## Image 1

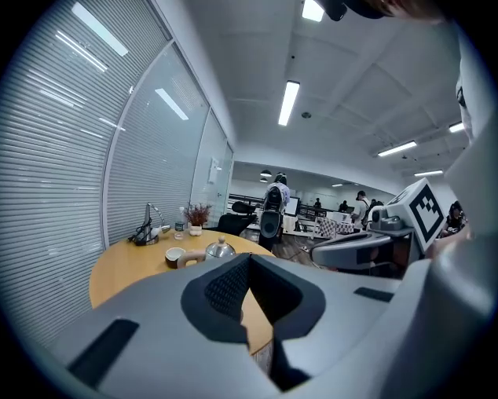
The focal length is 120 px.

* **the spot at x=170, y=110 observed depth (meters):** 0.82
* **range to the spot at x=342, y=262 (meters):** 0.11
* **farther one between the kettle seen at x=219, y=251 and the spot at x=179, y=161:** spot at x=179, y=161
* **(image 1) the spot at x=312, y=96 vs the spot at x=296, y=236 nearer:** spot at x=312, y=96
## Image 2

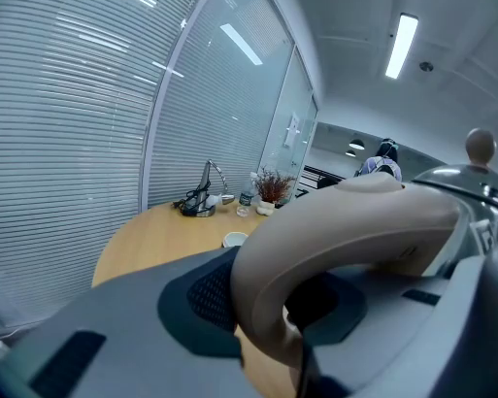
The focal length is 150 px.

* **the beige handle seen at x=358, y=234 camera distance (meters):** 0.05
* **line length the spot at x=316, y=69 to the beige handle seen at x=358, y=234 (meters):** 2.89
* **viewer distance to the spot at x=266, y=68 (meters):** 0.93
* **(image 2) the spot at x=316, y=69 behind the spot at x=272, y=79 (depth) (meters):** 0.65
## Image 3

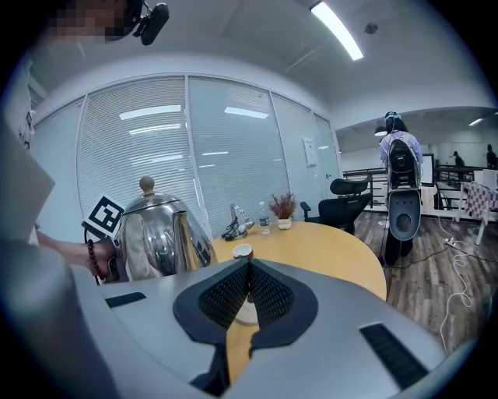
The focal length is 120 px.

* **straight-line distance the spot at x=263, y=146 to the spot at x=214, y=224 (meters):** 0.99
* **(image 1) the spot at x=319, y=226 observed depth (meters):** 3.22
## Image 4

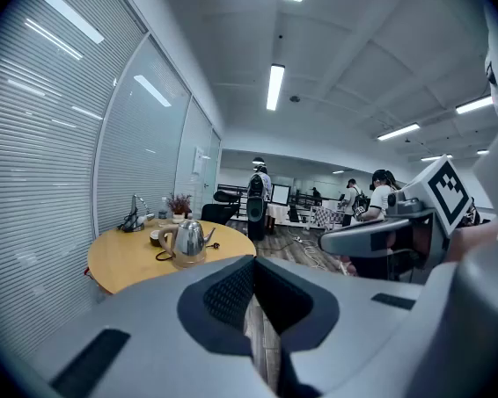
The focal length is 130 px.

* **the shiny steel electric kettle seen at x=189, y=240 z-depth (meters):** 0.53
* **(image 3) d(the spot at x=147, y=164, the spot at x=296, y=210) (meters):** 1.73
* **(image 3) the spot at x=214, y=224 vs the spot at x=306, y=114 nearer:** spot at x=214, y=224
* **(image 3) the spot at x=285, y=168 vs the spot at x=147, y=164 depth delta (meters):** 0.73
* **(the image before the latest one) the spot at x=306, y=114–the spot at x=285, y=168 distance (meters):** 1.34
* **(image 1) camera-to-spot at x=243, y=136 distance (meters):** 3.53
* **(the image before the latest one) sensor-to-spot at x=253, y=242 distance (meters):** 0.73
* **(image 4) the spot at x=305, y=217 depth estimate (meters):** 4.25
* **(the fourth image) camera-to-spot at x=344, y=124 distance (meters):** 3.43
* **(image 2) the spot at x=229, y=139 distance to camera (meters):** 0.99
